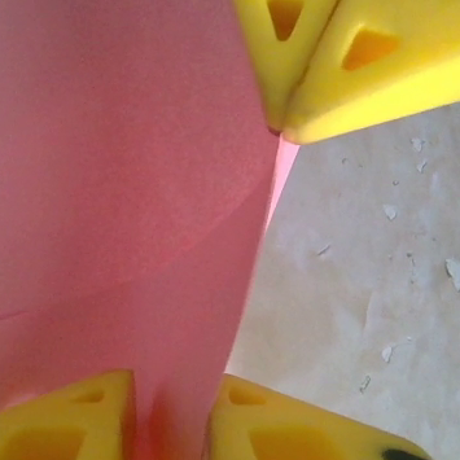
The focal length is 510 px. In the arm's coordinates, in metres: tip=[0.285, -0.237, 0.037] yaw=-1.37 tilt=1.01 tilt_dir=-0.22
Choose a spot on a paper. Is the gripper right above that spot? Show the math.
Paper: at (82, 130)
Spot straight below the gripper: (168, 397)
Error right in the picture ≈ -0.015 m
Error up in the picture ≈ 0.062 m
Picture right, in the arm's axes = (cos(yaw), sin(yaw)) = (cos(-1.37), sin(-1.37)) = (0.199, -0.980)
Picture up, in the arm's axes = (-sin(yaw), cos(yaw)) = (0.980, 0.199)
Move = error right * picture right + error up * picture up = -0.015 * (0.199, -0.980) + 0.062 * (0.980, 0.199) = (0.058, 0.027) m
New position = tip + move = (0.285, -0.237) + (0.058, 0.027) = (0.343, -0.210) m
Length of the move = sqrt(0.058^2 + 0.027^2) = 0.064 m
Lined up (within 0.02 m)? 0.064 >= 0.02, so no
